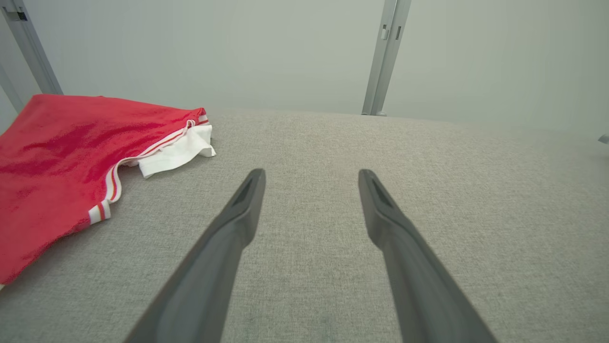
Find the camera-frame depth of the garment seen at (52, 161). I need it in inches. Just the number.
8.3

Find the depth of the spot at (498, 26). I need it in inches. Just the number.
21.7

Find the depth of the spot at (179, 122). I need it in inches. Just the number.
11.3

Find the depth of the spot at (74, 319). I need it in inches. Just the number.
5.4

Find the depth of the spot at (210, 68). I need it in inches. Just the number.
26.2

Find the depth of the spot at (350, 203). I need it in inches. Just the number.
9.1

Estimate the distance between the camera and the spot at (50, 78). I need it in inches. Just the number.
23.6

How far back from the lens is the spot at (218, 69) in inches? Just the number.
26.4

